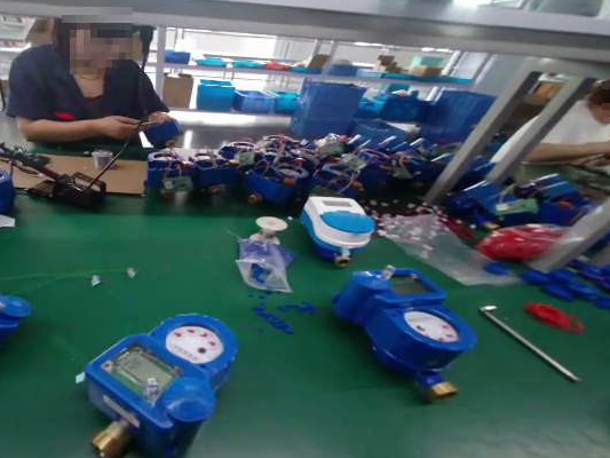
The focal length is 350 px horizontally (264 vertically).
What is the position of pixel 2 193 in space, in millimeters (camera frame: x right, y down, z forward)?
(-555, -92, 530)

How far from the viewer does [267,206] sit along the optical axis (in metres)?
0.846

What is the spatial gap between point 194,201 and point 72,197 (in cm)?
28.1

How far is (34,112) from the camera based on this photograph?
3.042 feet

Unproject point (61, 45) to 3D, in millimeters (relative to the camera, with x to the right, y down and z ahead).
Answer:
(-653, -681, 834)

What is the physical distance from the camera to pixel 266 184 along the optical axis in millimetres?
840

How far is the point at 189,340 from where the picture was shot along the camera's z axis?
345 millimetres

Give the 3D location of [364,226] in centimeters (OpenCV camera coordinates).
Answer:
(9.2, -0.6, 68.3)

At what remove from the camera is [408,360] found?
18.41 inches

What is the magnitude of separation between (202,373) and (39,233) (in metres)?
0.541

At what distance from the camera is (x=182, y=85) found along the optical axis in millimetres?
4379

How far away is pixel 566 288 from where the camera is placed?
0.858 metres

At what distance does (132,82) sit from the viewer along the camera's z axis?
110.5cm

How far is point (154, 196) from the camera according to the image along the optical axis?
0.759 m
